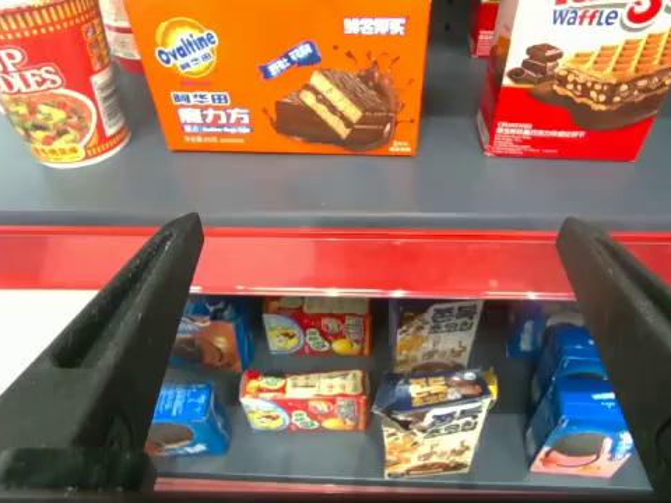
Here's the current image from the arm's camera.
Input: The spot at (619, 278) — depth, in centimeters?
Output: Around 9.9 cm.
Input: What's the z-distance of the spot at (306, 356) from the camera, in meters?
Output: 0.609 m.
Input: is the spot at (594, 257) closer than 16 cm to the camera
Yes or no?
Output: yes
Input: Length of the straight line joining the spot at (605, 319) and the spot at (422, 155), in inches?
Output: Just about 8.8 in.
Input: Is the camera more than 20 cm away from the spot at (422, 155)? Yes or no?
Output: yes
